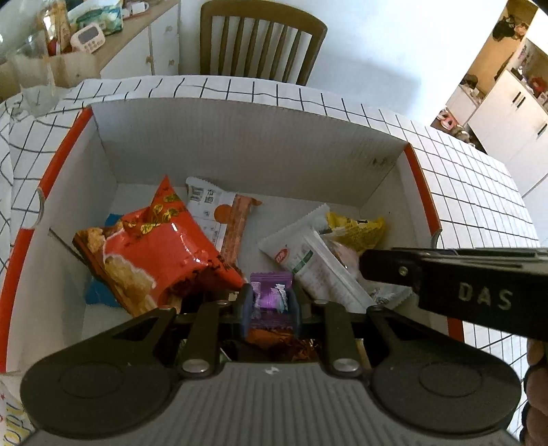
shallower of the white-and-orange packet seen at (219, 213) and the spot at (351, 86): The white-and-orange packet seen at (219, 213)
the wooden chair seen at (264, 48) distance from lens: 756 millimeters
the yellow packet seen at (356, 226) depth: 207 millimeters
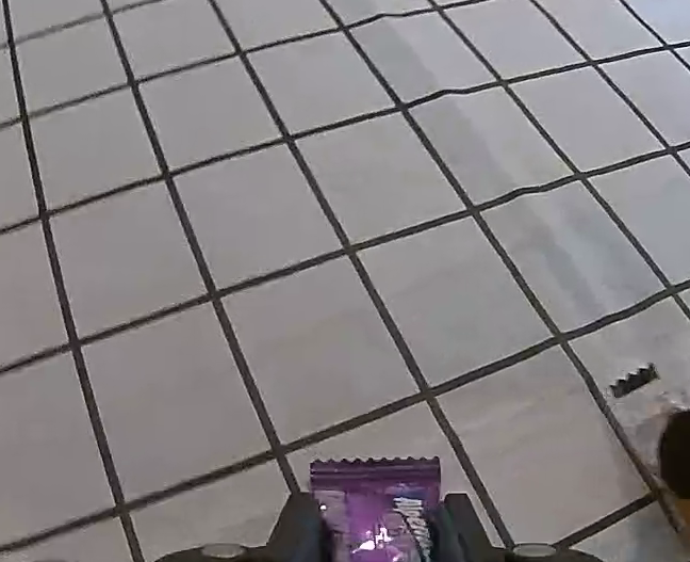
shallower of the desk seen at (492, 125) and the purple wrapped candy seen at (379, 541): The purple wrapped candy
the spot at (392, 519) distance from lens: 138 millimeters
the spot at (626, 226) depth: 214 millimeters
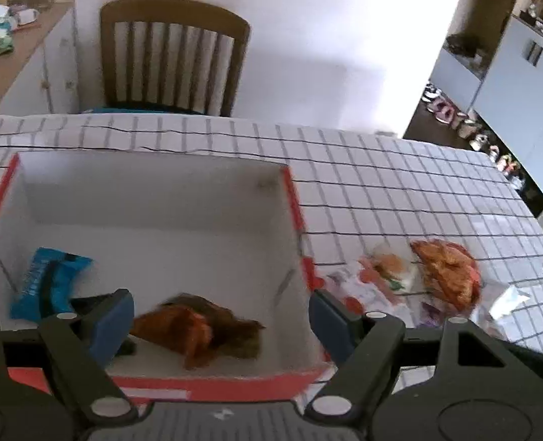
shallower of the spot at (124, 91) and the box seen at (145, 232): The box seen at (145, 232)
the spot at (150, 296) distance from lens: 345 millimeters
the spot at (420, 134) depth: 2266 millimeters
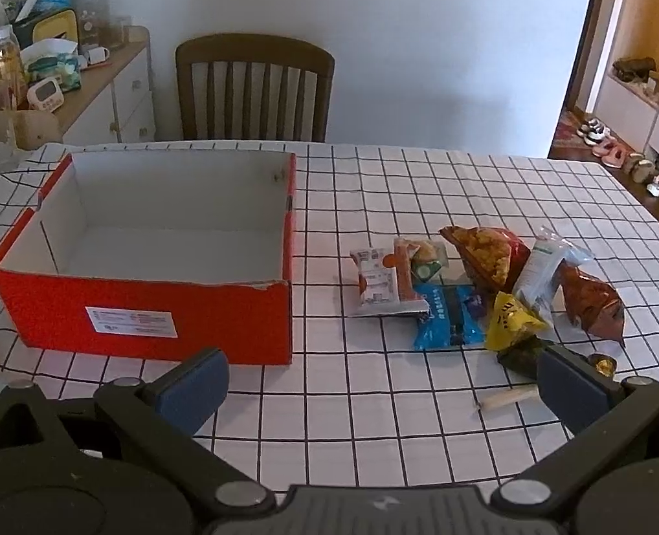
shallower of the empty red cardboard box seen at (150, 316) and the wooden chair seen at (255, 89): The empty red cardboard box
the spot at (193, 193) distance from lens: 531 millimeters
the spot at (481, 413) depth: 390 millimeters
